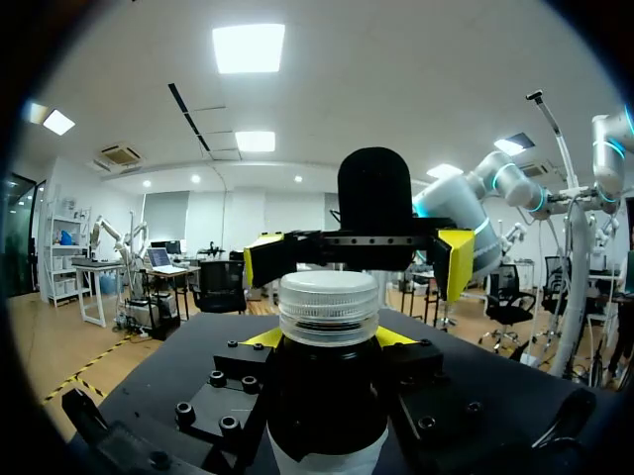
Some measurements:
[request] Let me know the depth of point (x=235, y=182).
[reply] Looks like 3838 mm.
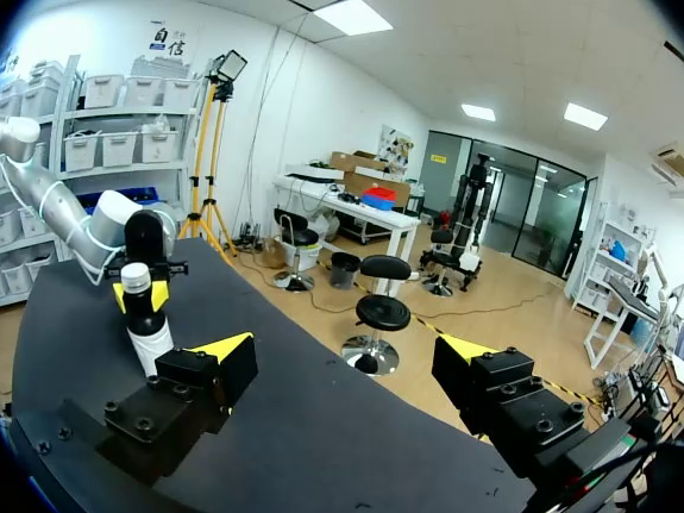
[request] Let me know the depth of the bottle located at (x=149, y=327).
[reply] Looks like 239 mm.
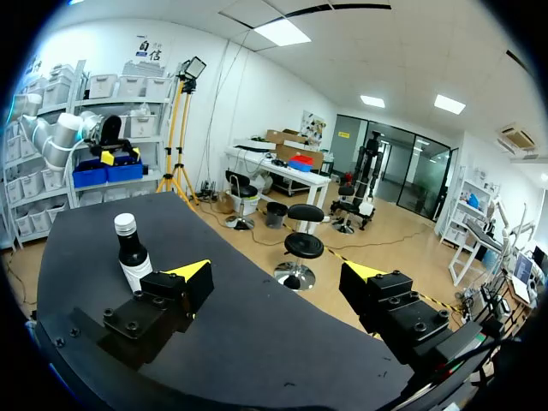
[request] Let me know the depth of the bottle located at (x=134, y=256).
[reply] Looks like 234 mm.
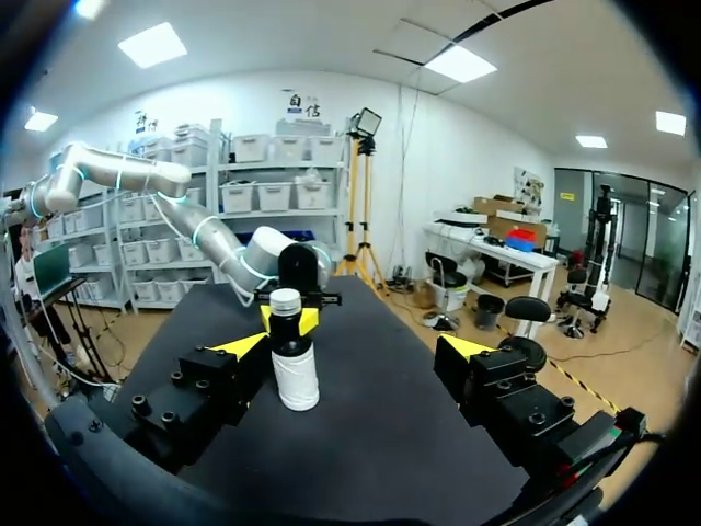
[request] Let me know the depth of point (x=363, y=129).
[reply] Looks like 1671 mm.
